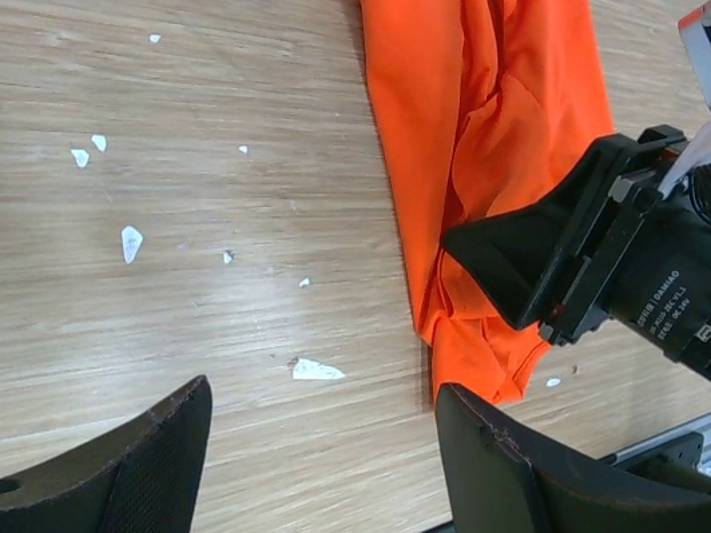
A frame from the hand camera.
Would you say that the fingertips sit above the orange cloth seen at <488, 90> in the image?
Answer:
No.
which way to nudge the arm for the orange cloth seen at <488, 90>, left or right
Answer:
My answer: right.
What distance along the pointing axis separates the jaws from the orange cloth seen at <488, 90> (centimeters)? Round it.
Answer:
Looks like 22 centimeters.
